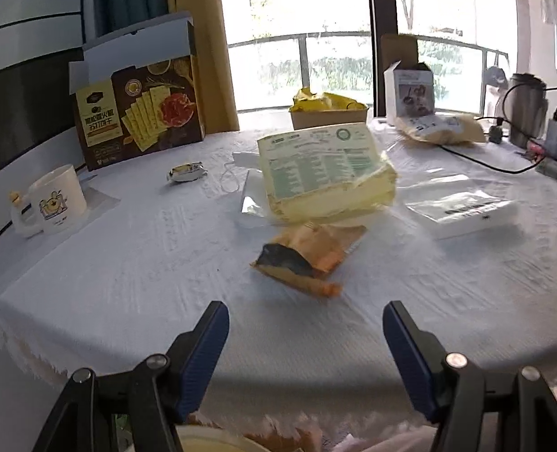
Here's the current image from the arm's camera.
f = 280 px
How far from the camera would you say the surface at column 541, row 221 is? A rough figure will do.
21 cm
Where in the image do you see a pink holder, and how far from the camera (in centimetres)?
pink holder not visible
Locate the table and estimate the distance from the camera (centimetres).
column 128, row 286, 23 cm
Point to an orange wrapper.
column 303, row 259
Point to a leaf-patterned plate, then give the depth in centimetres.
no leaf-patterned plate visible
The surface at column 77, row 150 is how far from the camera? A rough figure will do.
64 cm
